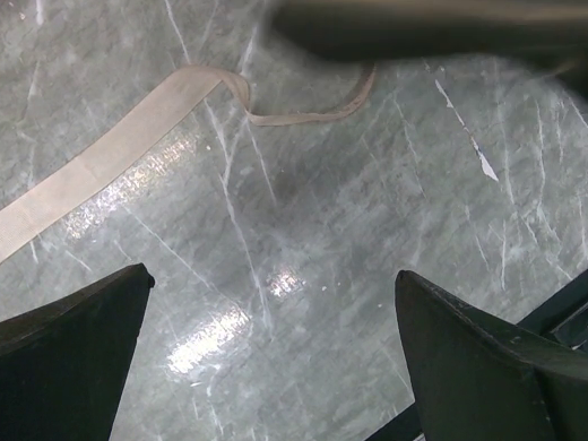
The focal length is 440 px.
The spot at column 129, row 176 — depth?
roughly 288 mm
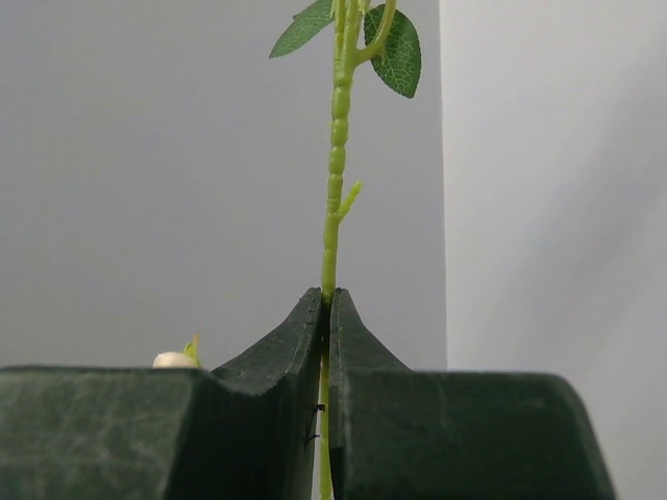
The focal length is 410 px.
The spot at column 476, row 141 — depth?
roughly 475 mm
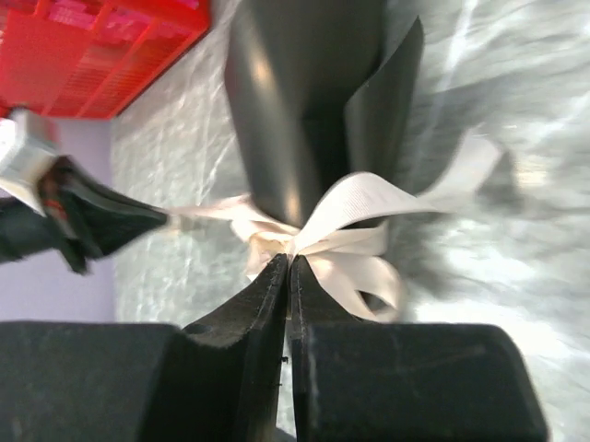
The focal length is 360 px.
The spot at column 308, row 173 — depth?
roughly 216 mm
